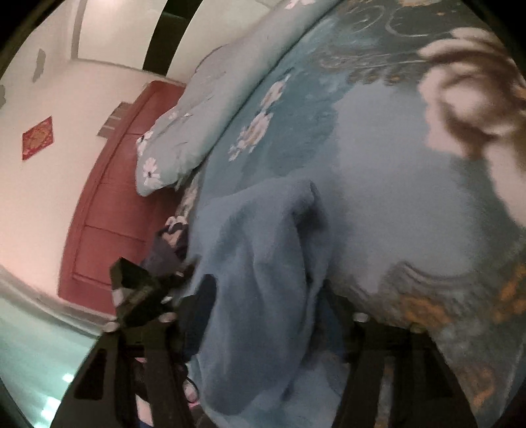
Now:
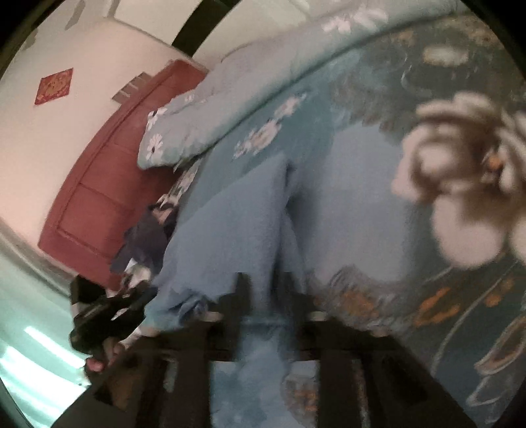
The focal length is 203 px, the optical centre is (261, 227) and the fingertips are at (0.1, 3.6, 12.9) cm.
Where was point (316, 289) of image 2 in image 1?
[363, 300]
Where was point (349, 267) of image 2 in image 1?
[400, 264]
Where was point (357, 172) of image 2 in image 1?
[378, 137]
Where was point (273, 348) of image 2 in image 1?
[321, 377]
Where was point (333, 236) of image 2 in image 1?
[370, 227]
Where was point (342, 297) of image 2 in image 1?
[400, 305]
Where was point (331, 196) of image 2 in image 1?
[354, 174]
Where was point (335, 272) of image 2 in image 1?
[383, 274]
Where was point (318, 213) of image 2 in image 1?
[345, 202]
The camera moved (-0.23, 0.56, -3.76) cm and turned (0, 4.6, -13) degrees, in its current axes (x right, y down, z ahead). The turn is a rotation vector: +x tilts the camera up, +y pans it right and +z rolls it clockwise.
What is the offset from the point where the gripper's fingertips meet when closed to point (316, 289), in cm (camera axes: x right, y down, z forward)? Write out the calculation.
Same point in image 1: (363, 300)
Lens distortion: too large to triangulate
Estimated depth: about 13.3 cm
Right of the camera: about 3.8 cm
Down from the camera: about 4.3 cm
Offset = (right, down, depth) - fingertips = (3.8, 4.3, 13.3) - (0.1, 3.6, 12.9) = (3.7, 0.7, 0.4) cm
Is that point where the fingertips would close? maybe
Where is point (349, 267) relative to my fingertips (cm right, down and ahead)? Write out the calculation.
Same point in image 1: (400, 264)
Lens distortion: too large to triangulate
Estimated depth: about 12.2 cm
Right of the camera: about 5.8 cm
Down from the camera: about 2.6 cm
Offset = (right, down, depth) - fingertips = (5.8, 2.6, 12.2) - (0.1, 3.6, 12.9) = (5.7, -1.0, -0.7) cm
Is that point where the fingertips would close? no
